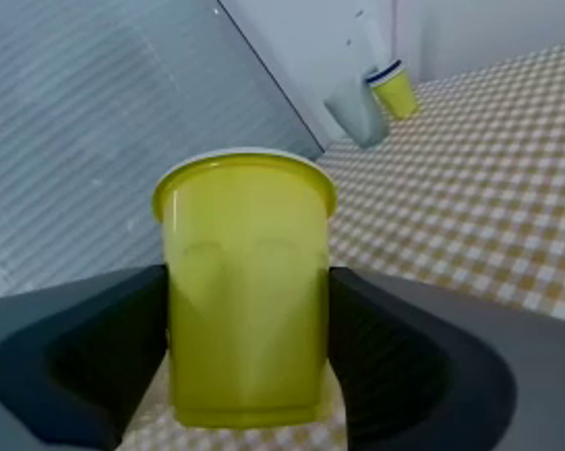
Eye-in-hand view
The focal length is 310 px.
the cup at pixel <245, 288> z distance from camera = 9.6 cm
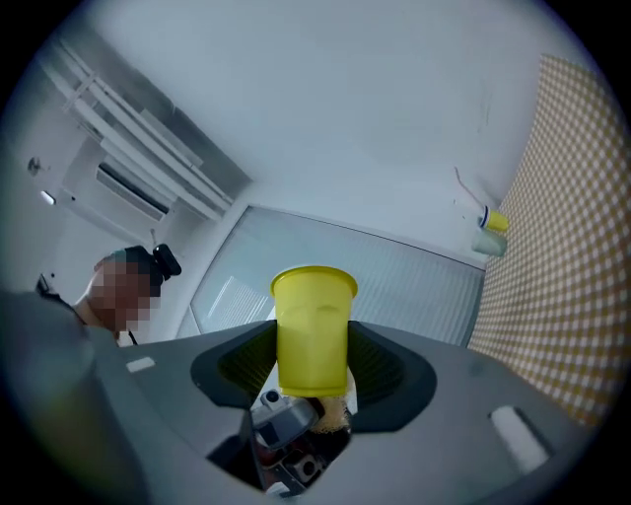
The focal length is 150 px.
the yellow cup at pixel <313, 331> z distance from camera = 8.5 cm
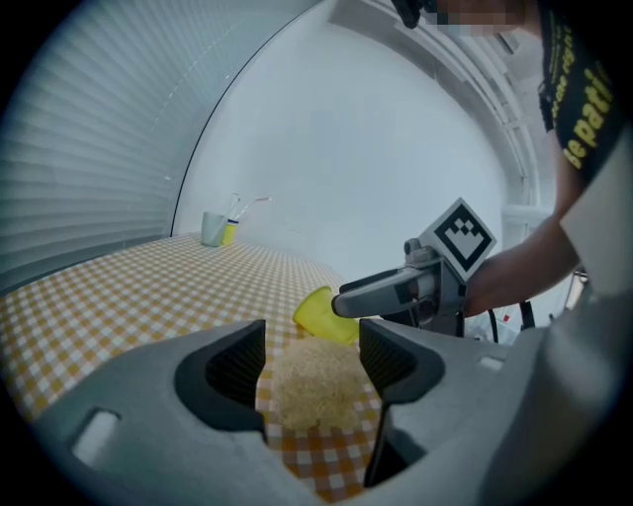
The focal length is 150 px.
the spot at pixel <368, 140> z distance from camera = 69.0 cm
